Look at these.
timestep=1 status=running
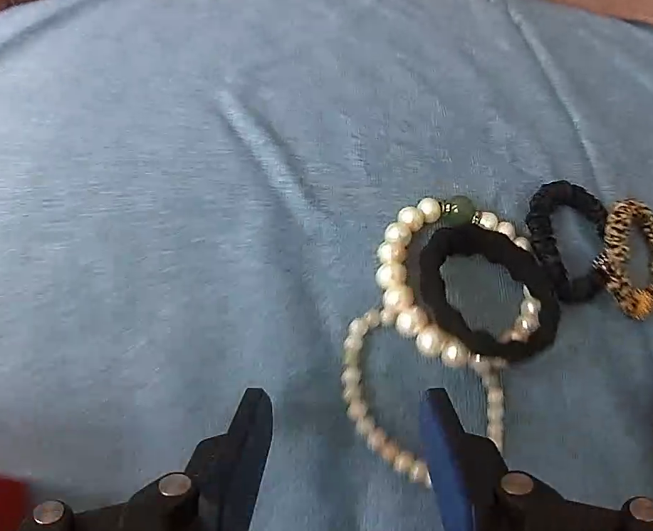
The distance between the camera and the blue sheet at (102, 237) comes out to 5.9 inches.
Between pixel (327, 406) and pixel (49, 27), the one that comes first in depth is pixel (327, 406).
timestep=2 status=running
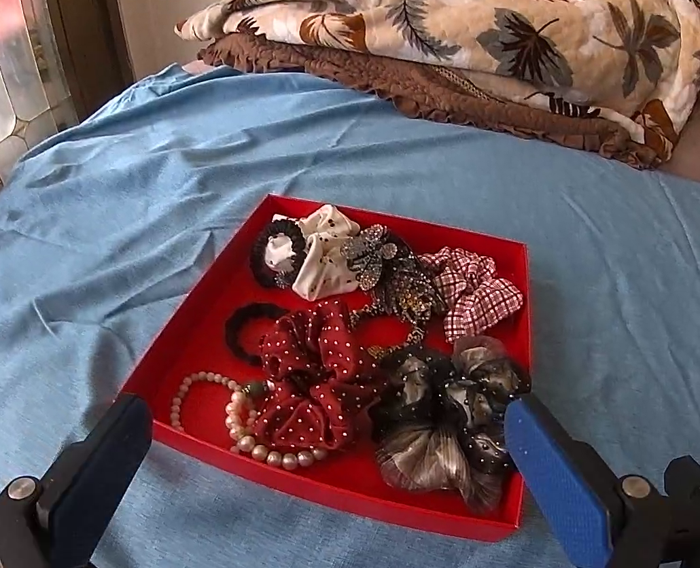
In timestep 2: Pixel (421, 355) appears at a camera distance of 9.4 inches.
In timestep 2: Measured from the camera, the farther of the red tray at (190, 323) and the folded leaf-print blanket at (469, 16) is the folded leaf-print blanket.
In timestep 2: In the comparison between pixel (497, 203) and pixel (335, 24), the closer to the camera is pixel (497, 203).
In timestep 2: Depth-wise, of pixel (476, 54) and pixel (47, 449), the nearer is pixel (47, 449).
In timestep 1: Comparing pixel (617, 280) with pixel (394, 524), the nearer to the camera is pixel (394, 524).
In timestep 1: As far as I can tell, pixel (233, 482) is 3.0 inches from the camera.
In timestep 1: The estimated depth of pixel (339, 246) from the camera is 6.2 inches.
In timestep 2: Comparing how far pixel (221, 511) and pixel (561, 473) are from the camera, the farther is pixel (221, 511).
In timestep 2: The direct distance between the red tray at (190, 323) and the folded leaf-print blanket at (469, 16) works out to 21.2 inches.
